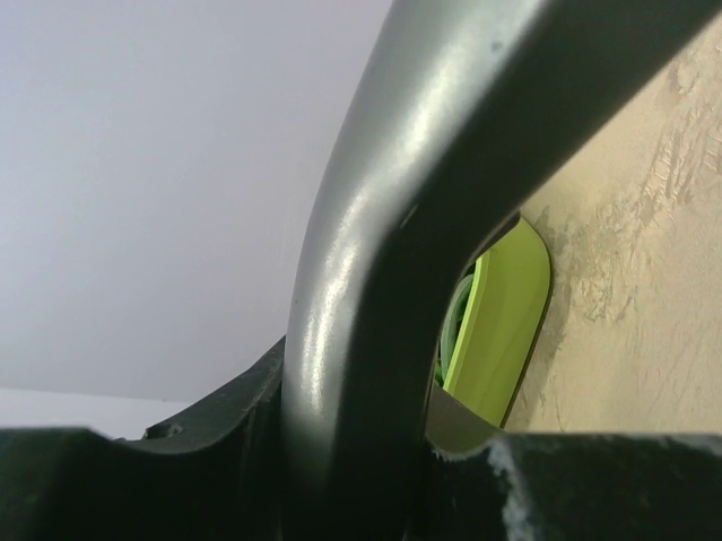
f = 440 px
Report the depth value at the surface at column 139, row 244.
That's 602 mm.
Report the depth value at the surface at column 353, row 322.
That's 63 mm.
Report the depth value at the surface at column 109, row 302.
That's 619 mm.
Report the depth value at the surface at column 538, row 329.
That's 382 mm.
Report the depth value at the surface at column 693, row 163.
That's 249 mm.
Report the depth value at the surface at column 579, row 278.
That's 337 mm.
